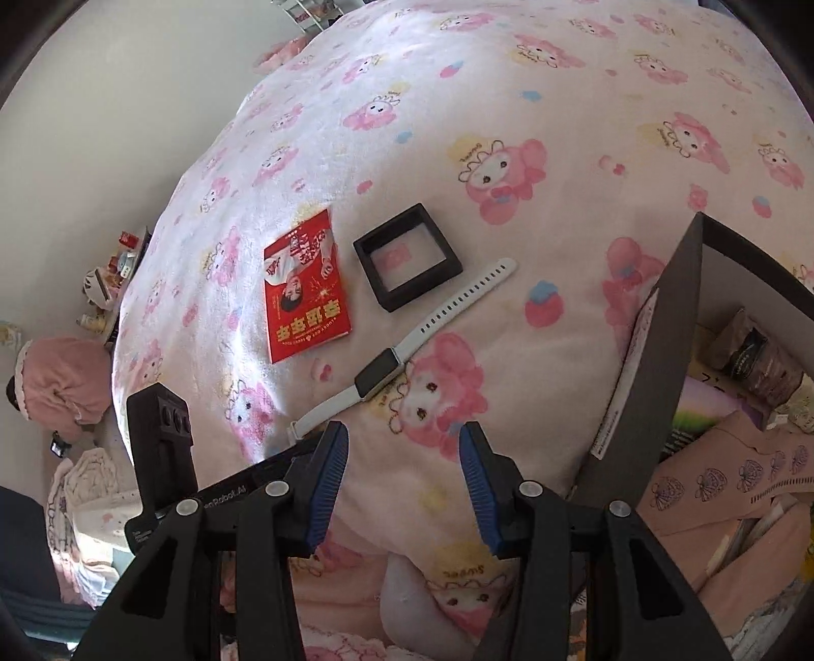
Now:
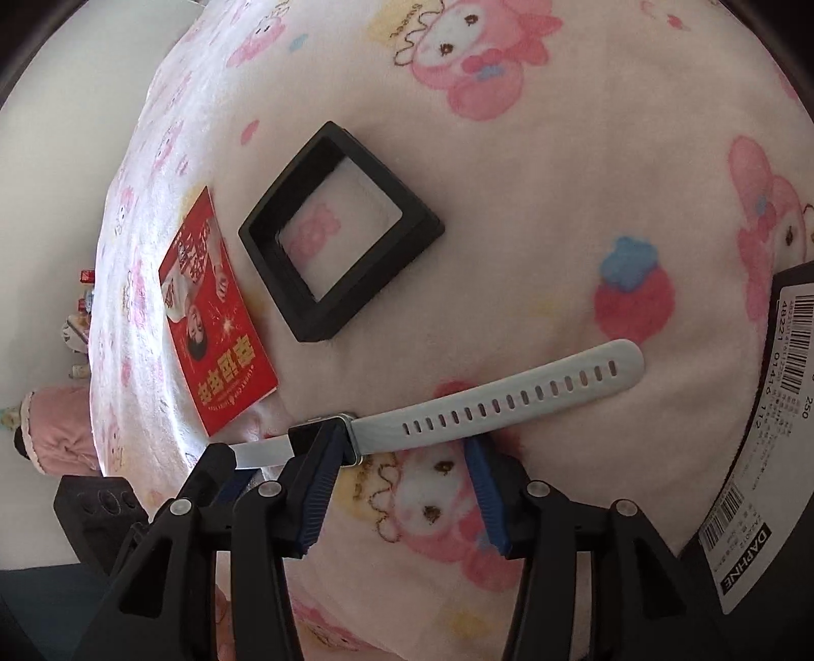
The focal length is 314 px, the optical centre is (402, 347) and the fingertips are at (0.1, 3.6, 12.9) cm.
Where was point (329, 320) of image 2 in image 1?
[392, 301]
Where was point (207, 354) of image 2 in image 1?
[298, 308]
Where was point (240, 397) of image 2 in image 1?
[317, 336]
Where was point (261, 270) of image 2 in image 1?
[365, 268]
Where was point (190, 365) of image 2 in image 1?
[276, 314]
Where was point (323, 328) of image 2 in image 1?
[391, 302]
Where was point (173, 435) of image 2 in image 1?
[226, 367]
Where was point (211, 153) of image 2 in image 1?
[329, 187]
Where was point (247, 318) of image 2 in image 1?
[340, 291]
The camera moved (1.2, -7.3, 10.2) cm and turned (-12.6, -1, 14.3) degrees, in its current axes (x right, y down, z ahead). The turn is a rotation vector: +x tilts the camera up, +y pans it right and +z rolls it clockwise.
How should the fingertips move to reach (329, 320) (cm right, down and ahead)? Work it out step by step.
Same point in image 1: (392, 301)
Lens distortion: small
With the camera's turn undone = (392, 301) rotated by (12.6, 1, -14.3) degrees = (376, 231)
Shift in y = 231 - 320 = -89 px
Pixels from centre = 231 - 347 = -116 px
Depth = (focal length * move down - pixels from centre * move ahead) / shift = (314 * (-7.3) - (-116) * 10.2) / (-89) = (-2292.2 - (-1183.2)) / (-89) = -1109 / (-89) = 12.5 cm
Right of the camera = (x - centre x) * depth / focal length = (329 - 402) * 12.5 / 314 = -2.9 cm
Down from the camera = (y - centre y) * depth / focal length = (320 - 347) * 12.5 / 314 = -1.1 cm
From the fingertips = (right, down, depth) - fingertips = (-2.9, -1.1, 12.5) - (0.1, 3.6, 12.9) = (-3.0, -4.7, -0.4) cm
Is that point where the fingertips would close? no
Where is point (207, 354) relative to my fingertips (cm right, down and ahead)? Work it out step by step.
Same point in image 1: (298, 308)
Lens distortion: large, but it mostly cancels out here
With the camera's turn undone = (298, 308) rotated by (12.6, 1, -14.3) degrees = (284, 264)
Shift in y = 264 - 354 = -90 px
Pixels from centre = 264 - 347 = -83 px
Depth = (focal length * move down - pixels from centre * move ahead) / shift = (314 * (-7.3) - (-83) * 10.2) / (-90) = (-2292.2 - (-846.6)) / (-90) = -1445.6 / (-90) = 16.1 cm
Right of the camera ≈ -11.7 cm
Down from the camera ≈ 0.4 cm
From the fingertips = (right, down, depth) - fingertips = (-11.7, 0.4, 16.1) - (0.1, 3.6, 12.9) = (-11.8, -3.2, 3.2) cm
Is that point where the fingertips would close? no
